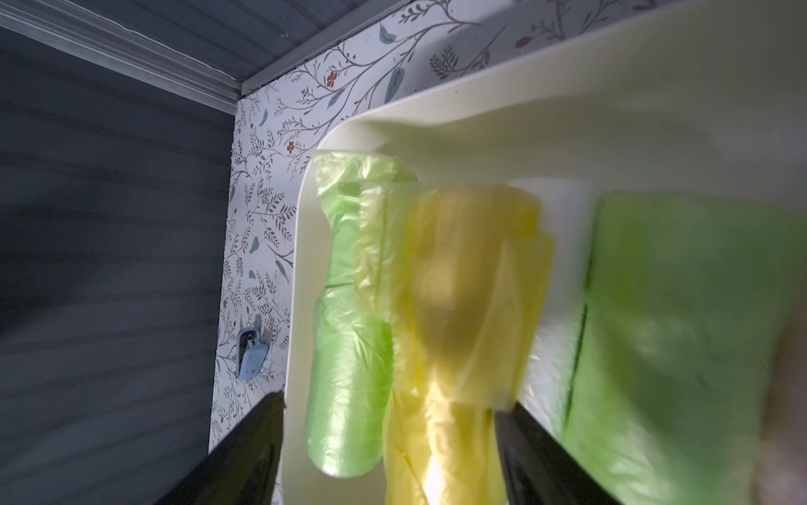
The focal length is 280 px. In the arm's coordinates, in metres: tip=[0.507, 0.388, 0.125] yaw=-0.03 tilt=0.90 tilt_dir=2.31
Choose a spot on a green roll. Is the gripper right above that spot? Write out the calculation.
Green roll: pixel (350, 351)
Going straight down, the gripper lands at: (414, 398)
Error right in the image: about -0.041 m
Error up in the image: about 0.010 m
Image right, in the arm's axes = (cos(yaw), sin(yaw)) = (cos(-0.03), sin(-0.03)) = (1.000, -0.030)
Image up, in the arm's axes = (-sin(yaw), cos(yaw)) = (0.030, 1.000)
Move = error right * image right + error up * image up = -0.041 * (1.000, -0.030) + 0.010 * (0.030, 1.000) = (-0.041, 0.011) m
Target = tip + move = (0.507, 0.388) + (-0.041, 0.011) = (0.466, 0.399) m
Distance to move = sqrt((-0.041)^2 + 0.011^2) = 0.042 m
Lined up (within 0.02 m)? 0.042 >= 0.02, so no
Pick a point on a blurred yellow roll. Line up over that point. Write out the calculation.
Blurred yellow roll: pixel (458, 283)
Going straight down, the gripper lands at: (414, 398)
Error right in the image: about 0.021 m
Error up in the image: about 0.040 m
Image right, in the arm's axes = (cos(yaw), sin(yaw)) = (cos(-0.03), sin(-0.03)) = (1.000, -0.030)
Image up, in the arm's axes = (-sin(yaw), cos(yaw)) = (0.030, 1.000)
Move = error right * image right + error up * image up = 0.021 * (1.000, -0.030) + 0.040 * (0.030, 1.000) = (0.022, 0.039) m
Target = tip + move = (0.507, 0.388) + (0.022, 0.039) = (0.529, 0.427) m
Distance to move = sqrt(0.022^2 + 0.039^2) = 0.045 m
Lined up already (within 0.02 m)? 0.045 >= 0.02, so no
